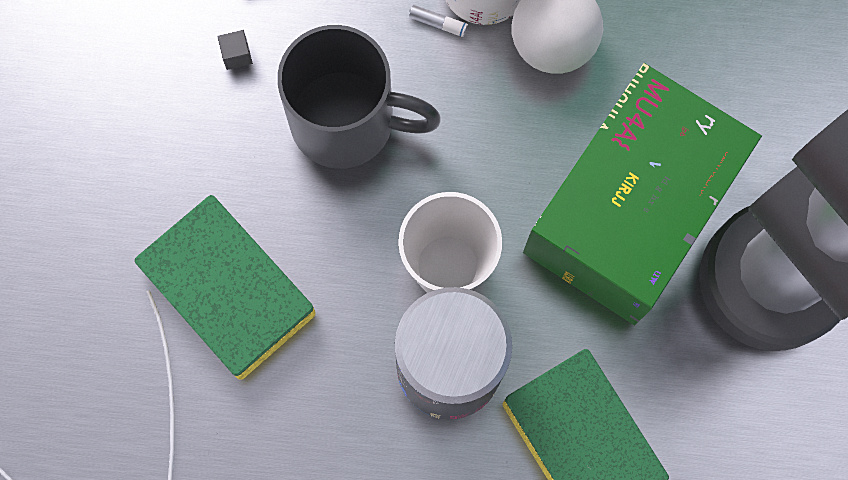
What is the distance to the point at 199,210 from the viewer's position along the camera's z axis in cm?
89.5

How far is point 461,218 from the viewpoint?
0.878 meters

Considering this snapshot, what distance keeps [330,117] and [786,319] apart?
35.7 centimetres

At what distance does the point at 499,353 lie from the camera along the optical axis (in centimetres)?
78.8

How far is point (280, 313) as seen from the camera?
87.8 cm

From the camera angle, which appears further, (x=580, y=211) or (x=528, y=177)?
(x=528, y=177)

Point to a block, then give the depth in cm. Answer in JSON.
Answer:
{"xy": [234, 49], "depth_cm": 93.0}

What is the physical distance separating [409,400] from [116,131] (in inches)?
11.65

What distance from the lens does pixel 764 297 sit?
2.809 ft

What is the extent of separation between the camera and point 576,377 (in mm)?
861

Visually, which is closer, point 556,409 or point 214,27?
point 556,409

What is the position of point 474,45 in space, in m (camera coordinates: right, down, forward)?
(0.038, -0.147, 0.954)

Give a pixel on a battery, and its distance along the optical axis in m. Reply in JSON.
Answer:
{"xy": [438, 20], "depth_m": 0.947}

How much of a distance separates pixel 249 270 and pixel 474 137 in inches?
7.66

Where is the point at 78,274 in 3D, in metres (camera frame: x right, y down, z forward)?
(-0.249, 0.025, 0.910)

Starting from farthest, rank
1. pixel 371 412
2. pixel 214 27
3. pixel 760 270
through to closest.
pixel 214 27 > pixel 371 412 > pixel 760 270

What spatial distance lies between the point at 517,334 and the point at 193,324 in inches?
9.01

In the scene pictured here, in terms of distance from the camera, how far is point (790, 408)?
89.1 centimetres

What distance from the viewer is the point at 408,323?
0.792m
